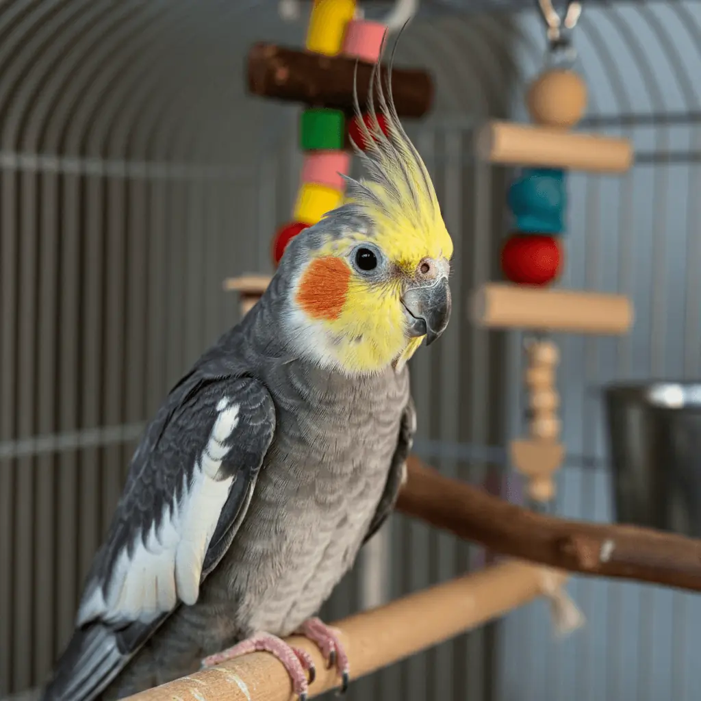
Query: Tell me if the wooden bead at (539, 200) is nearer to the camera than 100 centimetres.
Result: Yes
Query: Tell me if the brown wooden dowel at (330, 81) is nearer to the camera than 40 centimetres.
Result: No
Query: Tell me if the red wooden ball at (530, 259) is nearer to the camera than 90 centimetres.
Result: Yes
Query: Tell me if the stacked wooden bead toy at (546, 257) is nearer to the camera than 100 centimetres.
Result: Yes
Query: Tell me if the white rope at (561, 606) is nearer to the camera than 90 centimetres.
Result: Yes
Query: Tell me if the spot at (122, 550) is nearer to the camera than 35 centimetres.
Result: No
